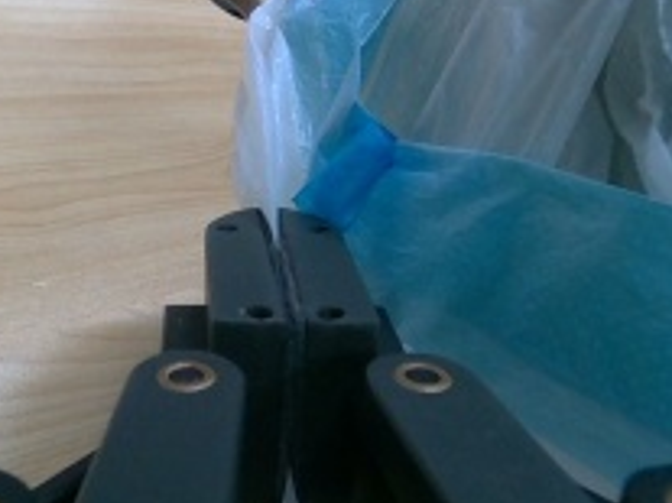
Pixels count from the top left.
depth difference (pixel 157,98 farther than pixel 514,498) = 261 millimeters
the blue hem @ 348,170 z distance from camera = 139 millimeters
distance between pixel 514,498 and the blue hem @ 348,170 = 86 millimeters
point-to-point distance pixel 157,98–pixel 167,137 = 25 millimeters
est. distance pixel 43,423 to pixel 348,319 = 143 millimeters
